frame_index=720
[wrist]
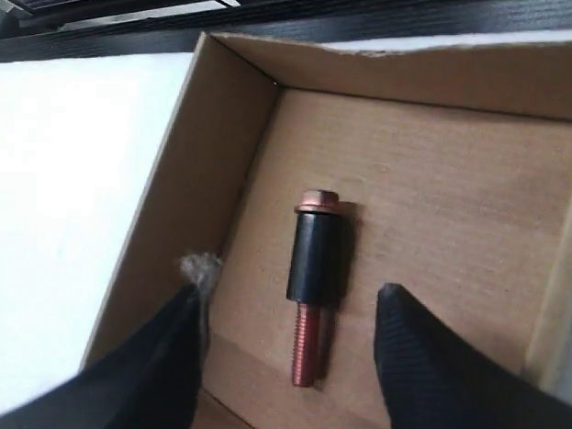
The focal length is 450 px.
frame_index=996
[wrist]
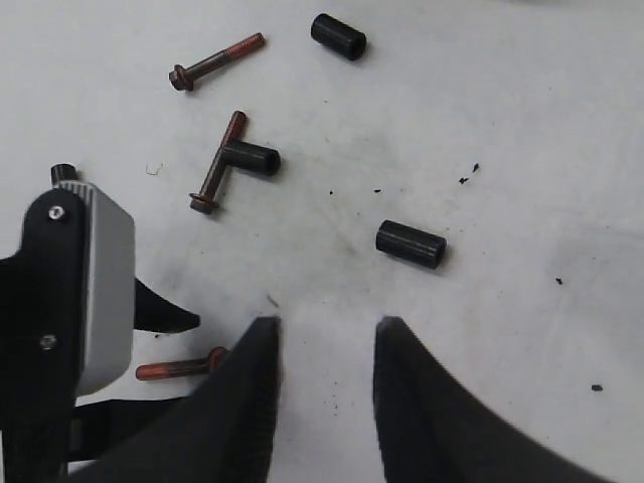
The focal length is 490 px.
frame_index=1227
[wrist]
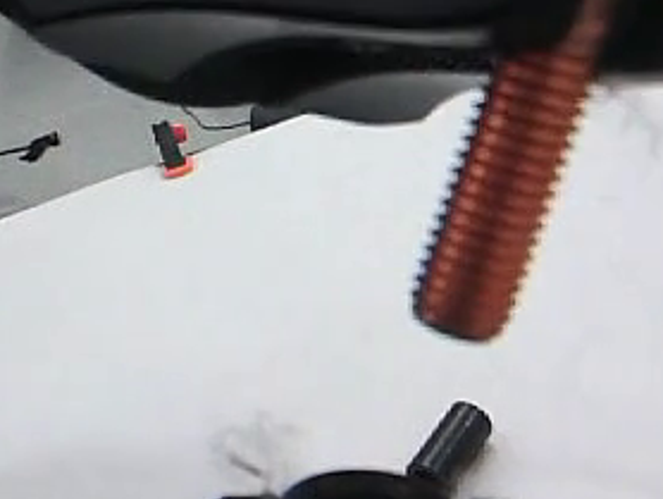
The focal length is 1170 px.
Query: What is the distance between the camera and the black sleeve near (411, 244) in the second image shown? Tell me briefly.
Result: 26.0 centimeters, roughly.
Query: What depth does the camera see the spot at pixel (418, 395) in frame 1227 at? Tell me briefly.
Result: 45.7 centimeters.
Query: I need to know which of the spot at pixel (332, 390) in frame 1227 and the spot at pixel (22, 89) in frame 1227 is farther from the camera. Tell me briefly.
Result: The spot at pixel (22, 89) in frame 1227, I'd say.
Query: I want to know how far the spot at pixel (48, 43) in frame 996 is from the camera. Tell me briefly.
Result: Roughly 45.7 centimeters from the viewpoint.
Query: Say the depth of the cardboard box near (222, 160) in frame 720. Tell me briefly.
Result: 21.4 centimeters, roughly.
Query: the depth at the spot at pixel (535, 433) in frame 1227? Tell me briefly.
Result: Somewhere near 42.2 centimeters.
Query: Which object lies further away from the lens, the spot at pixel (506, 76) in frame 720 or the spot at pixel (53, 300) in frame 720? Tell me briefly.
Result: Looks like the spot at pixel (53, 300) in frame 720.
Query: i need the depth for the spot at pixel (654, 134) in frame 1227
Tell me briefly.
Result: Depth: 56.8 centimeters.
